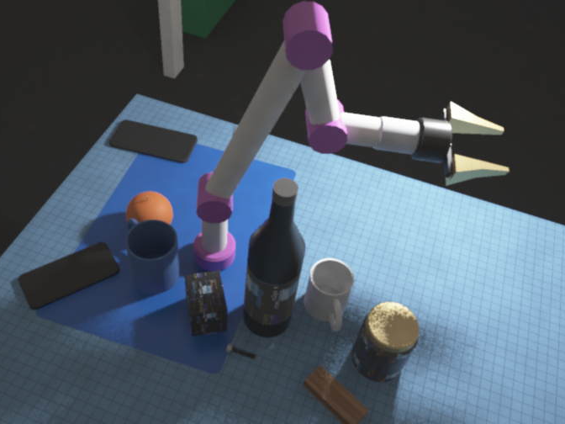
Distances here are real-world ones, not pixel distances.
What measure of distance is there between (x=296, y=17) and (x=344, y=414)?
52.5 cm

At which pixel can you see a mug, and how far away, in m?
(330, 282), 0.946 m

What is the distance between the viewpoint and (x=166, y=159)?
3.626 feet

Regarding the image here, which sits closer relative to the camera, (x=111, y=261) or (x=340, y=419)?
(x=340, y=419)

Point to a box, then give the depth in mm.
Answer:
(206, 303), 843 mm

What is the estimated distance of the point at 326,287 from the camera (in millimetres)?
953

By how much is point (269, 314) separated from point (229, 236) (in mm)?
179

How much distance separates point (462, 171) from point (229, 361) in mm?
426

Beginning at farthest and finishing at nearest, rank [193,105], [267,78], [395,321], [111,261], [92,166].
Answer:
1. [193,105]
2. [92,166]
3. [111,261]
4. [395,321]
5. [267,78]

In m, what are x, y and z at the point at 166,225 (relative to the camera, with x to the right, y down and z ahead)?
(-0.180, 0.020, 0.896)

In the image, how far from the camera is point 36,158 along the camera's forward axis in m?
2.136

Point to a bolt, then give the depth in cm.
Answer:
[240,352], 85.8 cm

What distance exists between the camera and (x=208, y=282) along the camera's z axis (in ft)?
2.841

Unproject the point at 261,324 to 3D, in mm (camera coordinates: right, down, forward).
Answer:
(-32, 166, 861)

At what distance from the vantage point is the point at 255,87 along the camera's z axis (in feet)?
8.247

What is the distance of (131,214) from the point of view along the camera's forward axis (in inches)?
37.13

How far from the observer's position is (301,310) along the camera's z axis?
0.925 m

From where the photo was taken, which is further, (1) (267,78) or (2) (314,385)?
(2) (314,385)

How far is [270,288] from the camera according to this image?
2.571 ft

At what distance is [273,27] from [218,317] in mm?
2233
